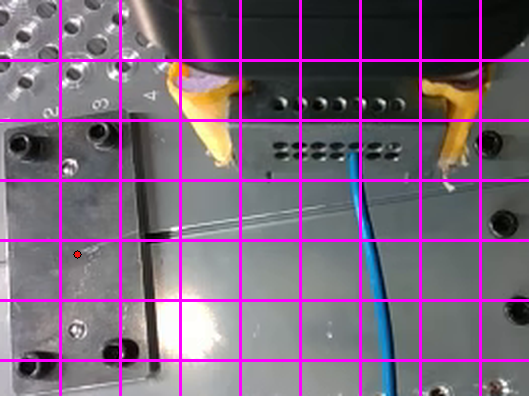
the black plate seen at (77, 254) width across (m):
0.05
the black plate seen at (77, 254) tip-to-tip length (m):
0.10
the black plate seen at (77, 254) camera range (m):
0.22
